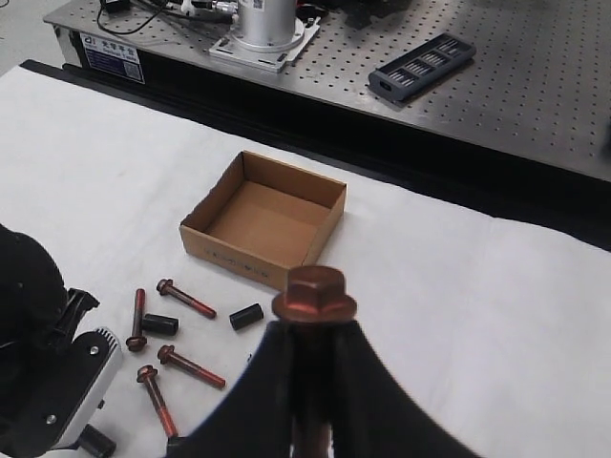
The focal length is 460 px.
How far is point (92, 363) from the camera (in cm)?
31.7
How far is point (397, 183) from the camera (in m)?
0.672
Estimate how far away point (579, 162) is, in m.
0.628
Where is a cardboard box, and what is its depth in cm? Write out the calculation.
Position in the image: (239, 256)
Edge pixels: (206, 195), (326, 243)
Apparent span = √((326 − 206)² + (243 − 195)²) = 129 px
Real span ≈ 16.1 cm
Depth = focal length × real span / apparent span = 460 × 16.1 / 129 = 57.4 cm
